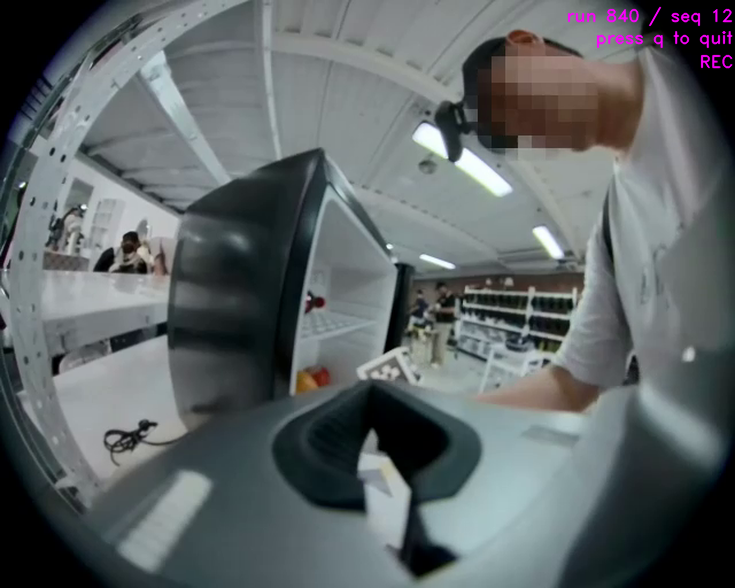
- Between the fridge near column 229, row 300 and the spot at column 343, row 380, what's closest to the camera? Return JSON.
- {"value": "fridge near column 229, row 300"}
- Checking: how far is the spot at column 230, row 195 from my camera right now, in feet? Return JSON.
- {"value_ft": 0.5}
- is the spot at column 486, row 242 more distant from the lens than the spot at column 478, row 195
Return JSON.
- {"value": true}
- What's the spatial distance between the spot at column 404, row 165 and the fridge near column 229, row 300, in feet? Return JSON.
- {"value_ft": 8.4}
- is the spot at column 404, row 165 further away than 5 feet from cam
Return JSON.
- {"value": true}
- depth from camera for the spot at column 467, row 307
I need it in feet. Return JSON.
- {"value_ft": 15.1}
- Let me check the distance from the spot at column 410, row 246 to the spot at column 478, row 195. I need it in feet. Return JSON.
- {"value_ft": 8.7}
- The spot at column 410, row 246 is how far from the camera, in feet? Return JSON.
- {"value_ft": 15.5}
